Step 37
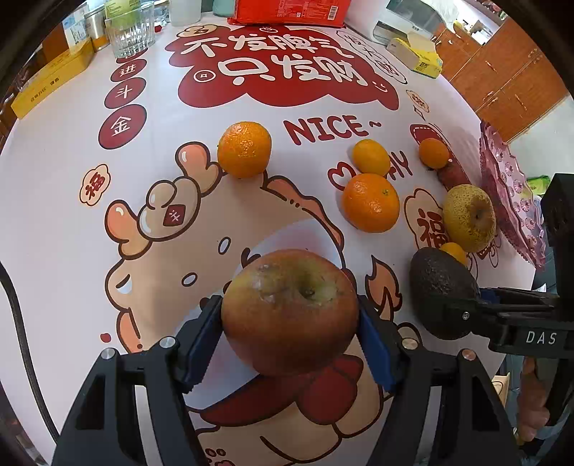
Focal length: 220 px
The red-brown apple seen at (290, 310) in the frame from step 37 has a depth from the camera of 3 inches.
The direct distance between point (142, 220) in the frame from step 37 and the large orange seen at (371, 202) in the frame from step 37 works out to 6 inches.
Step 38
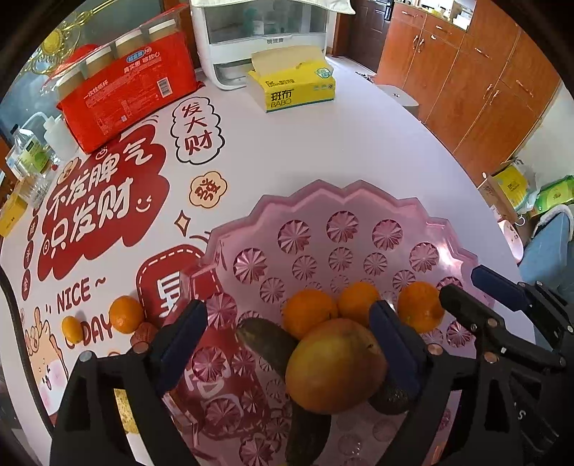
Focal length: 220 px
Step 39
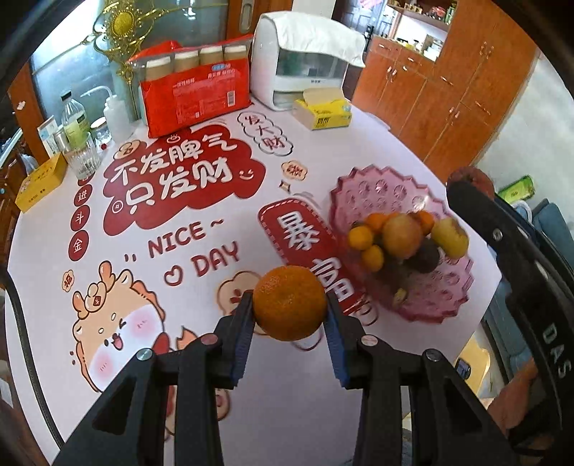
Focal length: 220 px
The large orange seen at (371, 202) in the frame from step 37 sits 5 inches from the camera.
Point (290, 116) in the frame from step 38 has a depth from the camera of 12 inches.
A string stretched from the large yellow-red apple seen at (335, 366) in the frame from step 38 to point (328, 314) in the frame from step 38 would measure 2 inches.
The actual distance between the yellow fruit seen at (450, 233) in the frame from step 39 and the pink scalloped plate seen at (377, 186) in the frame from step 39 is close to 6 inches.
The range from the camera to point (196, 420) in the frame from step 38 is 5 inches.
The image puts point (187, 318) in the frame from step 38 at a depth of 4 inches.
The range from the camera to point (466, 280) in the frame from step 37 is 5 inches.
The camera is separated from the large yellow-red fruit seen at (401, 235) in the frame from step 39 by 10 inches.
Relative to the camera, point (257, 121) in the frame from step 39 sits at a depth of 19 inches.
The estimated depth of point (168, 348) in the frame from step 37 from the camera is 3 inches.
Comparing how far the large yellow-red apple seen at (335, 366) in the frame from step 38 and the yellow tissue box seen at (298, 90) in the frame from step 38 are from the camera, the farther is the yellow tissue box.
